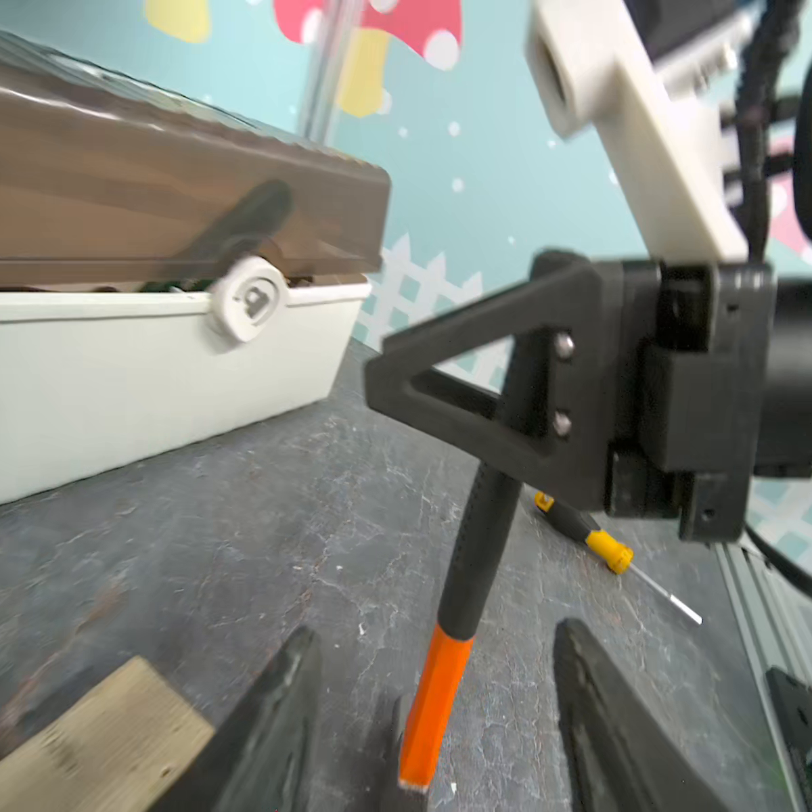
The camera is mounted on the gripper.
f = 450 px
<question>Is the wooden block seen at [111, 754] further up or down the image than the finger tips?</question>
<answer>The wooden block seen at [111, 754] is further down in the image.</answer>
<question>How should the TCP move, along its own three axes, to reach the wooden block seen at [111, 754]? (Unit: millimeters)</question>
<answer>The gripper should go 121 mm left, 100 mm down and 32 mm forward.</answer>
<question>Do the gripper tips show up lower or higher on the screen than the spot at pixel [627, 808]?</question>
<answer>The gripper tips are higher in the 2D image.</answer>
